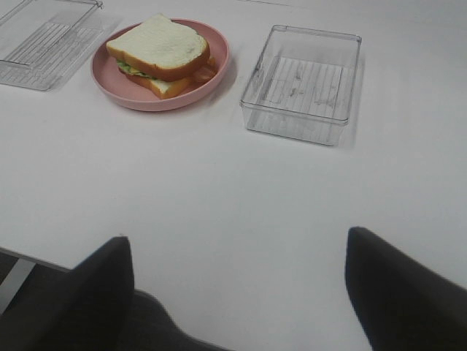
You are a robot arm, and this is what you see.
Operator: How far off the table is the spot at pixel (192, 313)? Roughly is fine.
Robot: Its height is 0 cm.
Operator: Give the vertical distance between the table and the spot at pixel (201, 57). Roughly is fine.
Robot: Its height is 4 cm.
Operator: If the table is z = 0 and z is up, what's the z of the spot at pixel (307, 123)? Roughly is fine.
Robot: It's 3 cm up.
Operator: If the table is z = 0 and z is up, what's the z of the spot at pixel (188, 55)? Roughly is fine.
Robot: Its height is 5 cm.
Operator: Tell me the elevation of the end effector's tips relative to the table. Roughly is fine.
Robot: I'd estimate 23 cm.
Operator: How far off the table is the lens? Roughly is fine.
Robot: The camera is at 34 cm.
